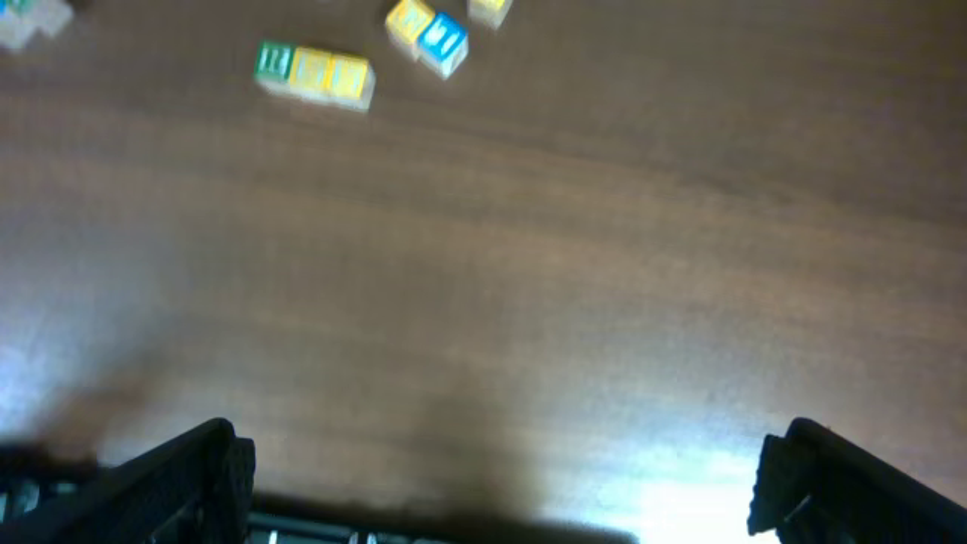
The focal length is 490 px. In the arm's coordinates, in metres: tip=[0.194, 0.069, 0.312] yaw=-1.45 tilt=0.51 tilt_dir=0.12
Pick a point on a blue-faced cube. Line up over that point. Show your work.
Blue-faced cube: pixel (444, 44)
Where the gripper would land: (480, 342)
Gap right in the image ≈ -0.031 m
Gap up in the image ≈ 0.244 m
Image right, in the arm's axes = (cos(yaw), sin(yaw)) = (cos(-1.45), sin(-1.45)) = (0.121, -0.993)
Image up, in the arm's axes = (-sin(yaw), cos(yaw)) = (0.993, 0.121)
Move = gap right * image right + gap up * image up = -0.031 * (0.121, -0.993) + 0.244 * (0.993, 0.121) = (0.239, 0.060) m
New position = tip + move = (0.194, 0.069) + (0.239, 0.060) = (0.433, 0.129) m
Distance to move = sqrt(0.239^2 + 0.060^2) = 0.246 m
Lined up to begin with (within 0.02 m)? 0.246 >= 0.02, so no
